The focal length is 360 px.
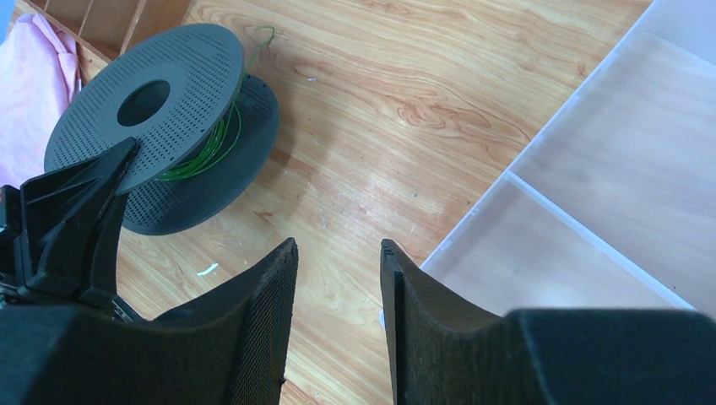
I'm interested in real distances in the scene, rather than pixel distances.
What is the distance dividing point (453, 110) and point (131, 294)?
449mm

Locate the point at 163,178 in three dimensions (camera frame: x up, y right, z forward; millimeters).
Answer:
(21, -181, 342)

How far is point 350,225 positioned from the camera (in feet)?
1.145

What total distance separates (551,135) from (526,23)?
9.5 cm

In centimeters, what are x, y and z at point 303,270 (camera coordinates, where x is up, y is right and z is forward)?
(-7.1, -5.2, 36.8)

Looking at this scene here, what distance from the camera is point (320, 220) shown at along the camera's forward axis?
0.362m

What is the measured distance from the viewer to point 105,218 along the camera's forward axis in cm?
25.7

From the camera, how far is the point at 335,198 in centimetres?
35.6

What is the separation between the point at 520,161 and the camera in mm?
290

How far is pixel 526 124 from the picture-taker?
0.293 meters

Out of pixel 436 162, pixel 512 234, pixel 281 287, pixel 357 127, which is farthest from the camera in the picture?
pixel 357 127

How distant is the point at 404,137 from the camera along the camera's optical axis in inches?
13.04

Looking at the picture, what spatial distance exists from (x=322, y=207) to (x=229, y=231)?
12.0 cm

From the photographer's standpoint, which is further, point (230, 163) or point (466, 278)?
point (230, 163)

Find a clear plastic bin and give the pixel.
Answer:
(540, 139)

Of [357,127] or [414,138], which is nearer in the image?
[414,138]

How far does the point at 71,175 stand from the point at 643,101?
426 millimetres

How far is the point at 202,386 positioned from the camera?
5.8 cm
